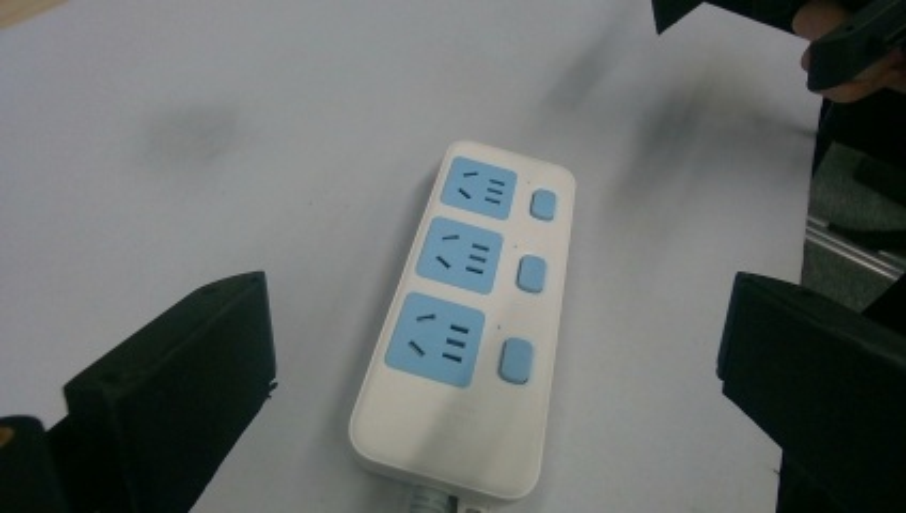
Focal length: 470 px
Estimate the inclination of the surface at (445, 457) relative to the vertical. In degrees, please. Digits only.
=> 88
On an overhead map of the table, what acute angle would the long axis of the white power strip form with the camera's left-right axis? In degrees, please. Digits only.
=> 76
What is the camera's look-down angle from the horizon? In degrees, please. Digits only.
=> 57
